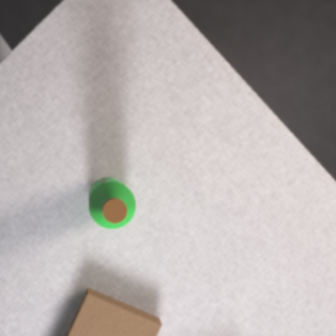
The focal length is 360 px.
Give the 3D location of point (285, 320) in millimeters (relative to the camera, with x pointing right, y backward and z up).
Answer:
(202, -669, -269)

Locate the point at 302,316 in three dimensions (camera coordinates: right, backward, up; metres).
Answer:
(0.230, -0.675, -0.262)

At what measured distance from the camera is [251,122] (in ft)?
2.109

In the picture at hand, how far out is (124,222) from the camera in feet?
1.565

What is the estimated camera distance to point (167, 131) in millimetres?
612

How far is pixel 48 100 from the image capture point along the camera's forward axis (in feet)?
1.862

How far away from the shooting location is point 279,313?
66.6 centimetres

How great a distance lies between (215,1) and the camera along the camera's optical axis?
1.468 m

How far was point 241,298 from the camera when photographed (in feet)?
2.132

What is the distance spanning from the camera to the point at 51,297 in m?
0.578

